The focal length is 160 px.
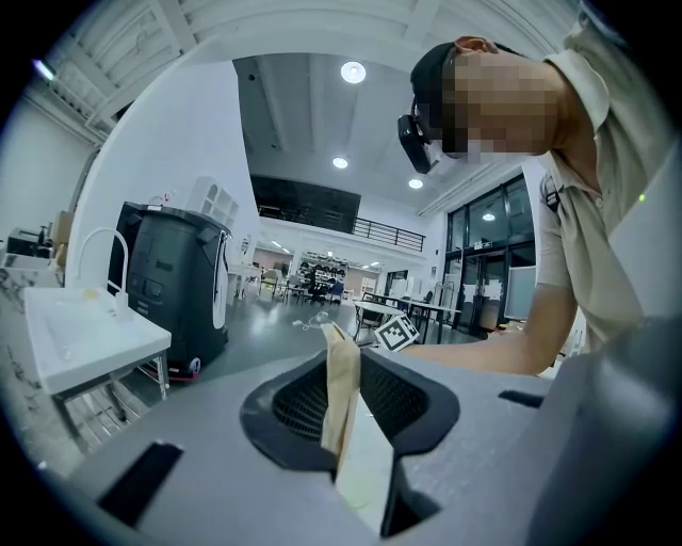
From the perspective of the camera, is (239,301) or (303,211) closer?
(239,301)

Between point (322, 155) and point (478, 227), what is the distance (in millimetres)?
6785

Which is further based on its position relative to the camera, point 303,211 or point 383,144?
point 303,211

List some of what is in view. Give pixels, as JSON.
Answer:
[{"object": "wrapper", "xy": [341, 395]}]

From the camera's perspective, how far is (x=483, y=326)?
353.5cm

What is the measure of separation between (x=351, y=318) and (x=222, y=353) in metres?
3.195

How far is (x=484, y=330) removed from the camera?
3.482 m

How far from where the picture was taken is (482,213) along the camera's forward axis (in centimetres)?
422.0

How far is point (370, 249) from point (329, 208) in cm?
281.6

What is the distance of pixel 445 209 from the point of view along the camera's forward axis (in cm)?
562.3

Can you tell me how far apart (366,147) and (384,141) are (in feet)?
2.566

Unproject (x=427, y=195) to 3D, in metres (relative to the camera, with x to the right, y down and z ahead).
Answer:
(3.854, -3.386, 6.292)

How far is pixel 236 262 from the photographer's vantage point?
10.775 feet

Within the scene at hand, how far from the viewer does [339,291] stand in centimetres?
630.7

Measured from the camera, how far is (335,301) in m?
6.284

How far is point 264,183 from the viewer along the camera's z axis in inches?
258.75

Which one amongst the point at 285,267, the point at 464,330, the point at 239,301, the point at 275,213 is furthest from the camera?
the point at 285,267

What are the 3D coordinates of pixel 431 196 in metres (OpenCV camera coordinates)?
(3.987, -3.331, 6.250)
